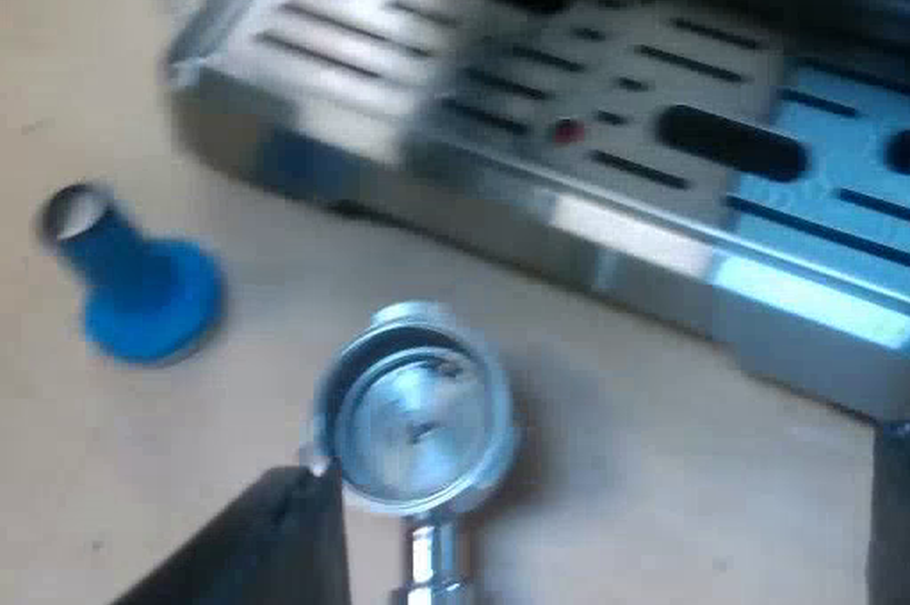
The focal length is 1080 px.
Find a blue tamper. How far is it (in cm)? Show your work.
Pixel: (134, 283)
Endpoints: (42, 231), (210, 335)
Size in the image = √((210 - 42)² + (335 - 231)²) = 198 px
Real size ≈ 7.2 cm
Distance = focal length × real size / size in the image = 1080 × 7.2 / 198 = 39.3 cm
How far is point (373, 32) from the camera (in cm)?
40.8
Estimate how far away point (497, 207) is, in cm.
37.4
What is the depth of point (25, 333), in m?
0.425
